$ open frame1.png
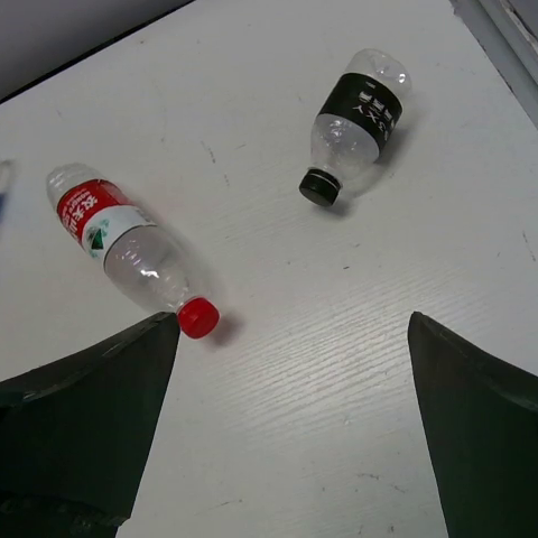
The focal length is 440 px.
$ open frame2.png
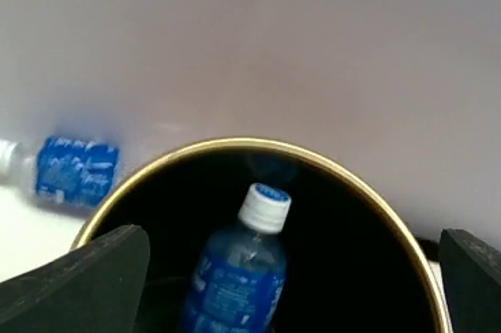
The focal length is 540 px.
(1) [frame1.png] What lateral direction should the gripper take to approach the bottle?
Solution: Right.
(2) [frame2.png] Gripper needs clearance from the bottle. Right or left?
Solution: Right.
